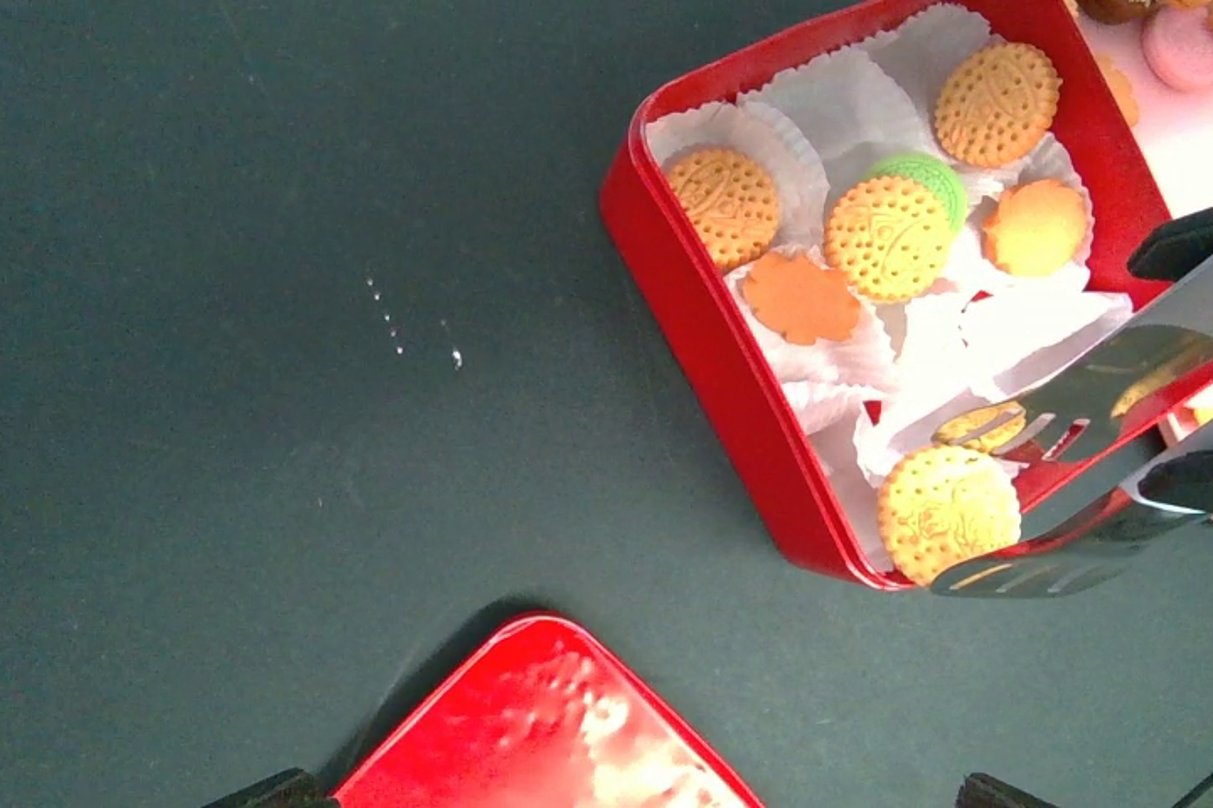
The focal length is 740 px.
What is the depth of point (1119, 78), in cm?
32.7
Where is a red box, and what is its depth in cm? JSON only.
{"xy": [664, 253], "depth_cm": 24.7}
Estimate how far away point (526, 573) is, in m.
0.265
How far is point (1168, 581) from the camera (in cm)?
32.7
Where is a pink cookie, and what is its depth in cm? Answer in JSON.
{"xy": [1185, 58], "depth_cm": 34.7}
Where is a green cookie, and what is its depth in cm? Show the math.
Position in the image: (917, 167)
Edge pixels: (886, 158), (965, 206)
Size in the image = √((965 − 886)² + (206 − 158)²) = 92 px
True size ≈ 3.7 cm
Depth = focal length × true size ÷ size in the image = 740 × 3.7 ÷ 92 = 29.8 cm
